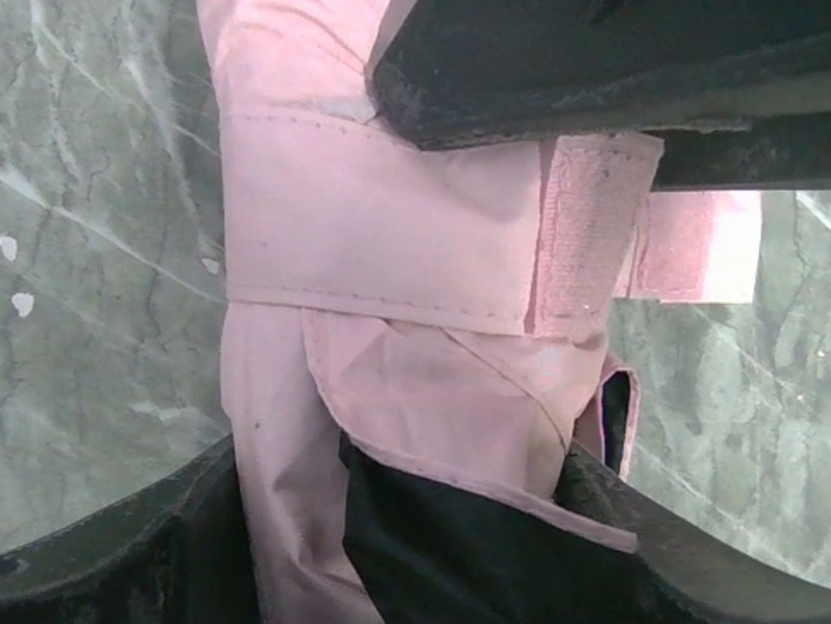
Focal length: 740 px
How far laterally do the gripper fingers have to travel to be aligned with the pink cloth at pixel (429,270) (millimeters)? right: 5 mm
